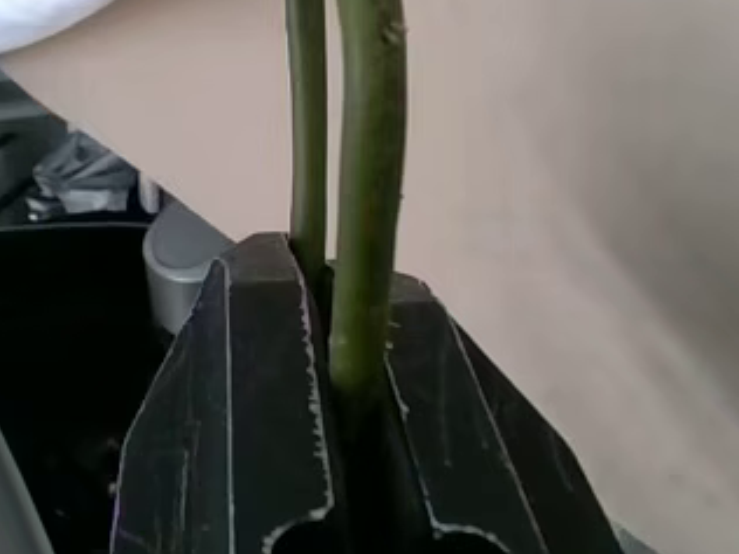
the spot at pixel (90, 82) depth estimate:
9.4 inches
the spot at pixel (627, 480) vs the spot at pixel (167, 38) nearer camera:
the spot at pixel (627, 480)
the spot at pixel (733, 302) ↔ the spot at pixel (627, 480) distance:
1.3 inches
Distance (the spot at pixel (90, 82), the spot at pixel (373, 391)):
7.7 inches
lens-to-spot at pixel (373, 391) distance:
2.7 inches
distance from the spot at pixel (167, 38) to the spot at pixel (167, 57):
0.2 inches
